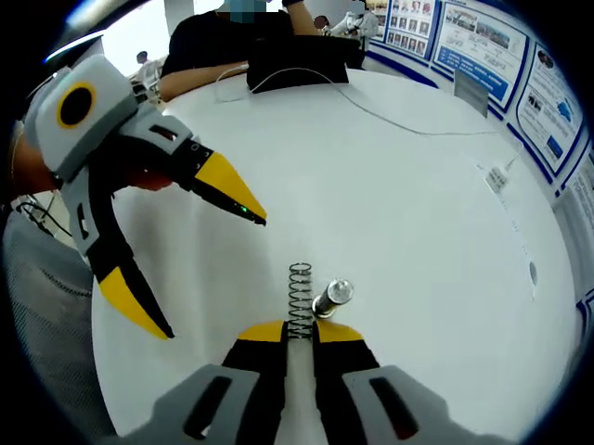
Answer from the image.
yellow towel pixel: No yellow towel in view
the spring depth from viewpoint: 132 millimeters
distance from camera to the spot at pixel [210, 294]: 129 millimeters
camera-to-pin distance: 77 millimeters
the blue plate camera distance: Not visible
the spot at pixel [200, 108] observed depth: 291 millimeters
